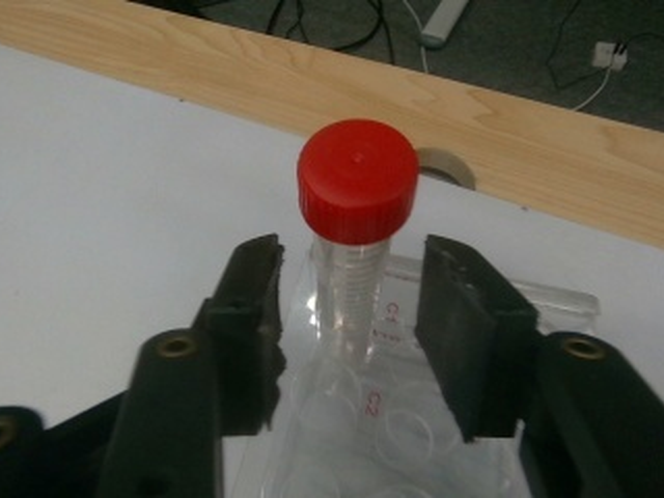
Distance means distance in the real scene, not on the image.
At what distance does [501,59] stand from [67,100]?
118.3 centimetres

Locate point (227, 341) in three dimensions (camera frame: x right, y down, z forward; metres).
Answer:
(-0.017, 0.015, 0.073)

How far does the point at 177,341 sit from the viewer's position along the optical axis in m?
0.069

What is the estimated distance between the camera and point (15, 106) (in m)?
0.268

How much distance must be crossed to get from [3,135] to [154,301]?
0.514ft

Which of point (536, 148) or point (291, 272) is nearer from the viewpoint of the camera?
point (291, 272)

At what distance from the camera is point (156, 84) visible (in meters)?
0.304

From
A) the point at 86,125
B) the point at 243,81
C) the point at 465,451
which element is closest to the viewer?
the point at 465,451

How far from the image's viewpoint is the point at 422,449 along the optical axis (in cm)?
16.6

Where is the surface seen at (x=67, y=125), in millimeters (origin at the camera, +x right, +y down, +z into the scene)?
(-158, -74, 258)

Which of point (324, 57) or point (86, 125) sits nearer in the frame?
point (86, 125)

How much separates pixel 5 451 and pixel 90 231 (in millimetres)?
191

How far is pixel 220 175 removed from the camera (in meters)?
0.236

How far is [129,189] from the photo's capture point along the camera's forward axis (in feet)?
0.765

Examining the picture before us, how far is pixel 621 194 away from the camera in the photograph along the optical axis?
0.815ft

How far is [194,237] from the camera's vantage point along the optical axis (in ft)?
0.713
